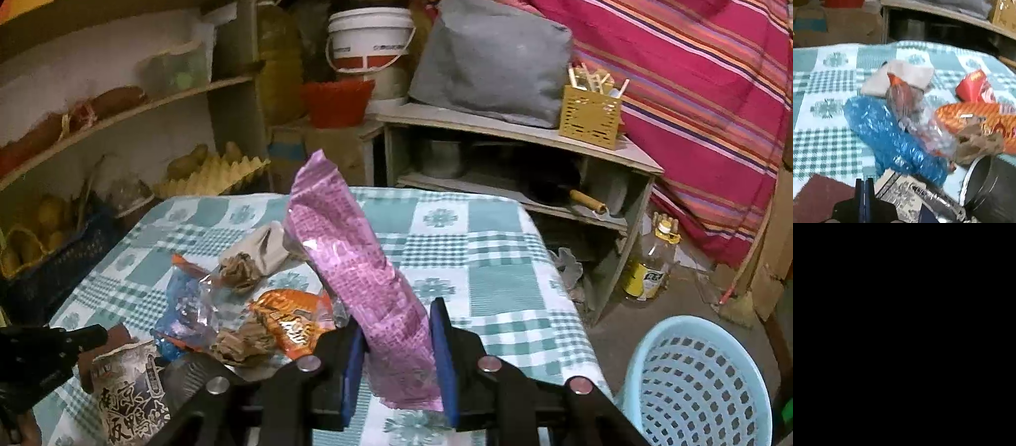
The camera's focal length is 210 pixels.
(1) farther from camera: the printed paper cup @ (998, 199) or the dark red sheet @ (811, 206)?
Solution: The printed paper cup.
(2) farther from camera: the foil-lined printed wrapper @ (931, 209) or the spot at (916, 39)?
Solution: The spot at (916, 39).
(3) farther from camera: the spot at (962, 78) or the spot at (816, 179)?
Solution: The spot at (962, 78).
(4) farther from camera: the spot at (860, 16) or the spot at (886, 172)?
Solution: The spot at (860, 16).
(5) farther from camera: the spot at (849, 9) or the spot at (969, 176)?
Solution: The spot at (849, 9).
(6) how far the printed paper cup @ (998, 199) from the foil-lined printed wrapper @ (931, 209)
Use millimetres.
Solution: It comes to 58 millimeters.
(7) The dark red sheet @ (811, 206) from the spot at (849, 9), distance in millimetres?
Solution: I'd say 679 millimeters.
